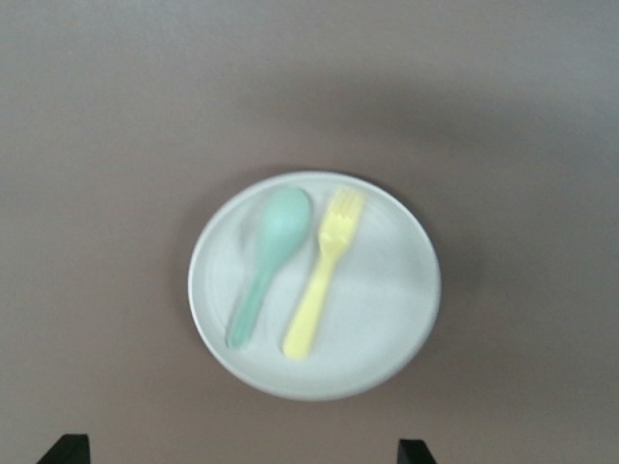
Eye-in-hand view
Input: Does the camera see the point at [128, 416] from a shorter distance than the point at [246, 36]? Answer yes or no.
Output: no
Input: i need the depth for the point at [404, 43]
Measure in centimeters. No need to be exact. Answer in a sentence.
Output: The image puts the point at [404, 43] at a depth of 38 cm.
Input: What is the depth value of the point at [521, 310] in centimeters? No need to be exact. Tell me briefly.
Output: The camera depth at the point at [521, 310] is 46 cm.
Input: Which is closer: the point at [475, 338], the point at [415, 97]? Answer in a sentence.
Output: Between the point at [415, 97] and the point at [475, 338], the nearer to the camera turns out to be the point at [415, 97].
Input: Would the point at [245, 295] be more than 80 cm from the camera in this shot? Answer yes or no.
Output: no
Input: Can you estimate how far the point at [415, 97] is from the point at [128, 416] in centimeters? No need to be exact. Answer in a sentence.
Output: The real-world distance between the point at [128, 416] and the point at [415, 97] is approximately 38 cm.
